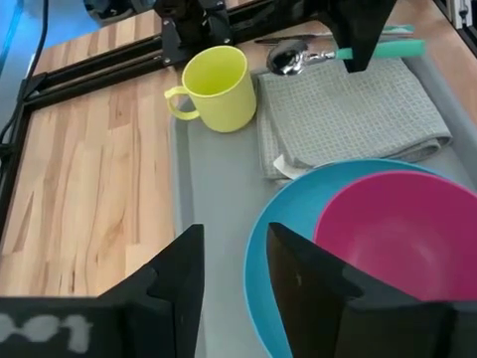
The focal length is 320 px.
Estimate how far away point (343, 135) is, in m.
0.404
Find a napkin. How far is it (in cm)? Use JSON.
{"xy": [346, 118], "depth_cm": 41.3}
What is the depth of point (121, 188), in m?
0.490
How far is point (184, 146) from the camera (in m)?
0.478
